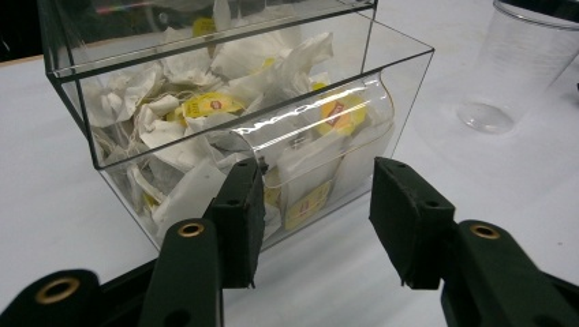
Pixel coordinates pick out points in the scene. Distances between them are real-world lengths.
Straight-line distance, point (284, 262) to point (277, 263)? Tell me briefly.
Roughly 4 mm in a straight line.

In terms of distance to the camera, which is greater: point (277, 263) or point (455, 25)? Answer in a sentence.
Point (455, 25) is deeper.

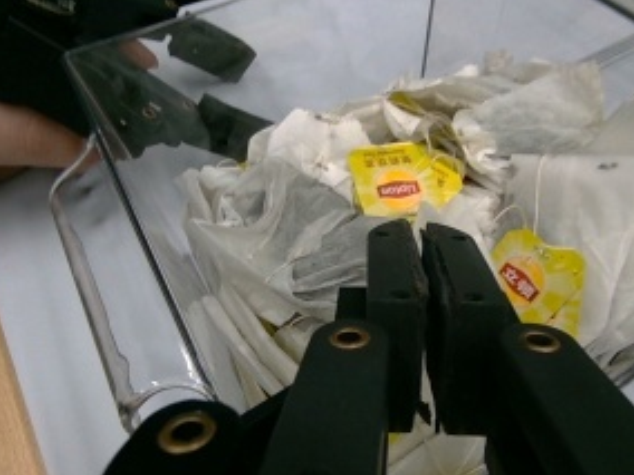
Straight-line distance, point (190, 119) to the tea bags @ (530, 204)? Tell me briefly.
Roughly 138 mm in a straight line.

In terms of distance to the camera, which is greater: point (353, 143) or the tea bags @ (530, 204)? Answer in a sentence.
Point (353, 143) is deeper.

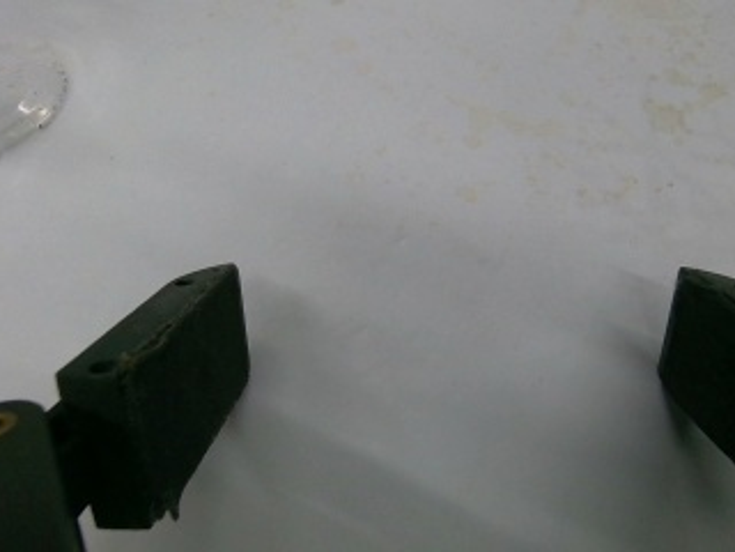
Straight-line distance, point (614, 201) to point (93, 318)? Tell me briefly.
Roughly 120 mm in a straight line.

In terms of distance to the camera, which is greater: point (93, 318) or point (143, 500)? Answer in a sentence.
Point (93, 318) is deeper.

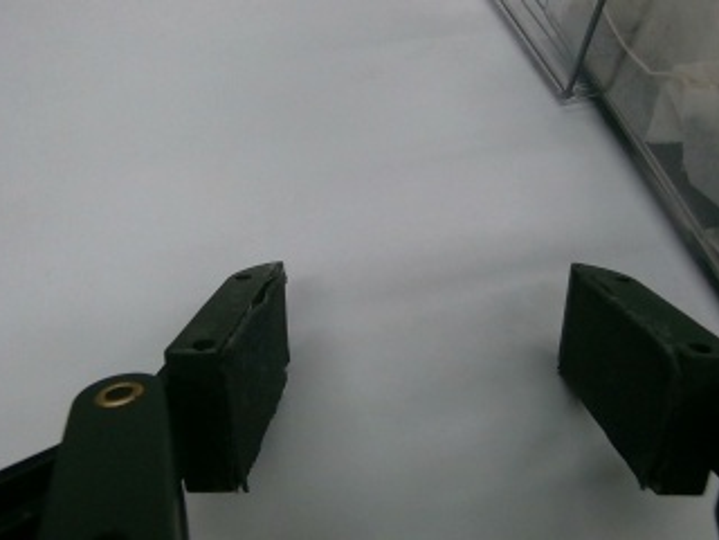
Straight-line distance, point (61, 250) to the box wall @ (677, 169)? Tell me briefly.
Roughly 158 mm in a straight line.

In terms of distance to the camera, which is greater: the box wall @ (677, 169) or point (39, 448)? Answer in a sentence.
The box wall @ (677, 169) is deeper.

